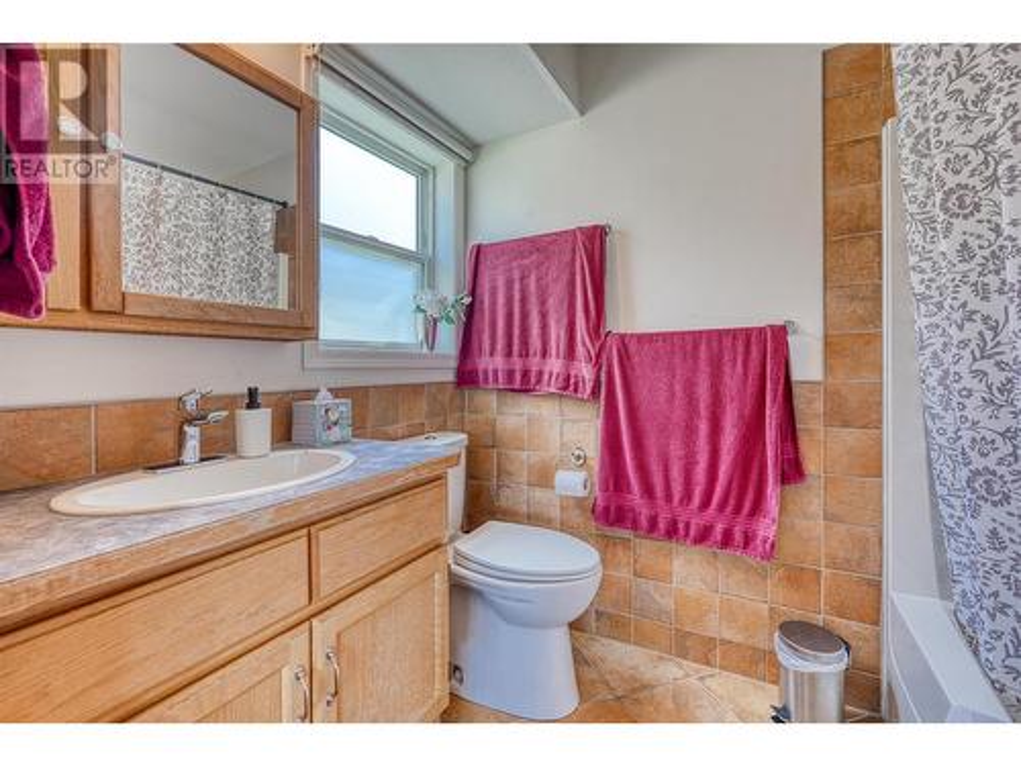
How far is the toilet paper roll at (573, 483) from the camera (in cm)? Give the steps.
Endpoints: (554, 483), (589, 483)
Real span ≈ 13.6 cm
Apparent span = 589 − 554 = 35 px
Focal length ≈ 450 px
Depth = focal length × real span / apparent span = 450 × 13.6 / 35 = 174.9 cm
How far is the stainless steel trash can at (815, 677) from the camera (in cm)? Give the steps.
Endpoints: (809, 621), (809, 722)
Real span ≈ 29.2 cm
Apparent span = 722 − 621 = 101 px
Depth = focal length × real span / apparent span = 450 × 29.2 / 101 = 130.1 cm
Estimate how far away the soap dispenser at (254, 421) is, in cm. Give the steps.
Endpoints: (253, 386), (253, 457)
Real span ≈ 17.6 cm
Apparent span = 457 − 386 = 71 px
Depth = focal length × real span / apparent span = 450 × 17.6 / 71 = 111.5 cm
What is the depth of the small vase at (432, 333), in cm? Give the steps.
Endpoints: (431, 316), (429, 352)
Real span ≈ 15.9 cm
Apparent span = √((431 − 429)² + (352 − 316)²) = 36 px
Depth = focal length × real span / apparent span = 450 × 15.9 / 36 = 198.8 cm
